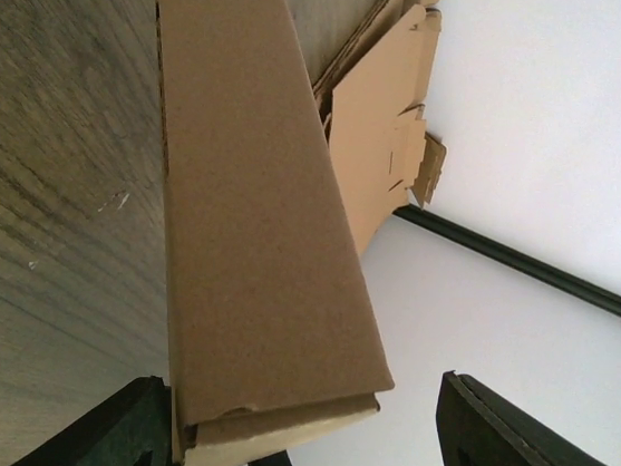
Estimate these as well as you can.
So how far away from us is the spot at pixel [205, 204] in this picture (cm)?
approximately 7.2 cm
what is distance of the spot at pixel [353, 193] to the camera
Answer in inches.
approximately 24.3 in
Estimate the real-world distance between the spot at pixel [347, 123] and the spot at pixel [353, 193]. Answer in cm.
approximately 14.6 cm
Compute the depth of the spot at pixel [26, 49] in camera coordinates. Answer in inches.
approximately 7.0 in
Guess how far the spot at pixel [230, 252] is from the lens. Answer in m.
approximately 0.069 m
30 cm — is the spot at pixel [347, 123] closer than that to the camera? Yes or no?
no
